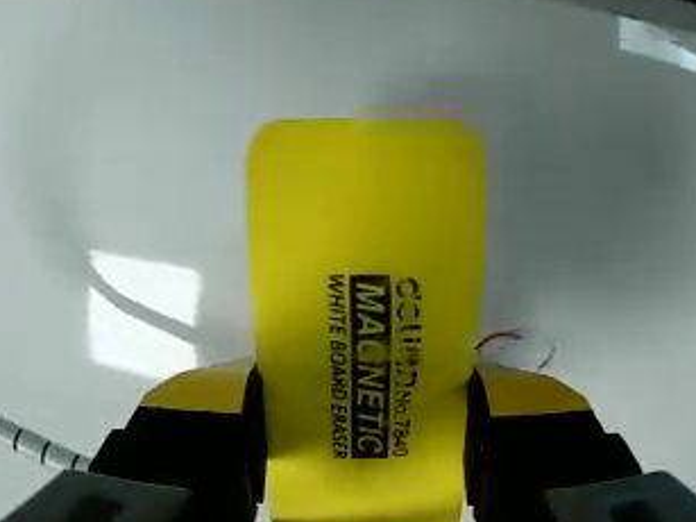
Please report the distance between the lens and the tiny reddish trace at (502,346).
7.1 inches
Given the surface at (309,207) and the surface at (615,200), return the one farther from the camera.
the surface at (615,200)
Is the surface at (114,82) further away from the camera than the yellow eraser at (366,273)? Reply YES or NO.
YES
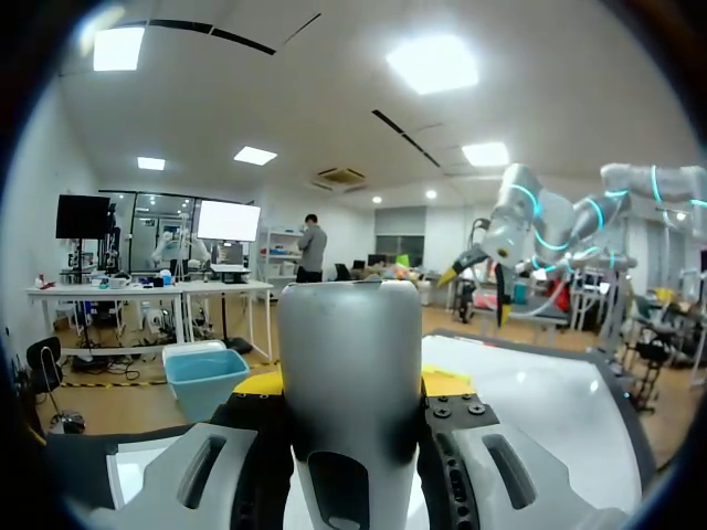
Please report the distance between the lens and the surface at (370,419).
2.6 inches
Given the probe at (351,366) and the surface at (446,177), return the one farther from the camera.
the surface at (446,177)
Is the surface at (344,224) further away from the camera than the surface at (419,98)? Reply YES or NO.
YES
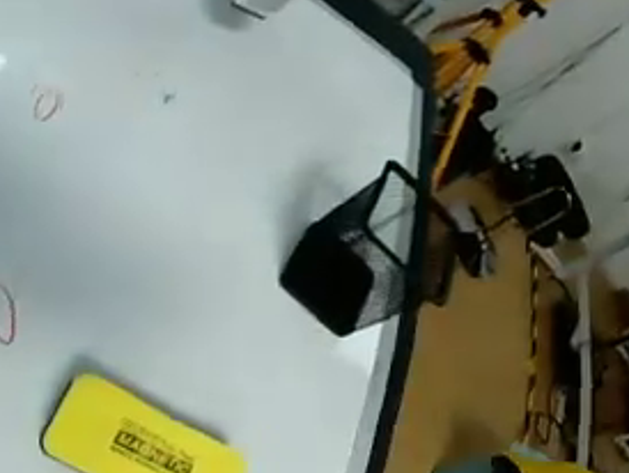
Please report the distance between the lens and the surface at (74,200).
11.1 inches
Given the eraser at (143,451) and the surface at (290,269), return the one farther from the camera.
the surface at (290,269)
Is the surface at (536,343) further away from the camera than the surface at (607,315)? Reply YES or NO.
NO
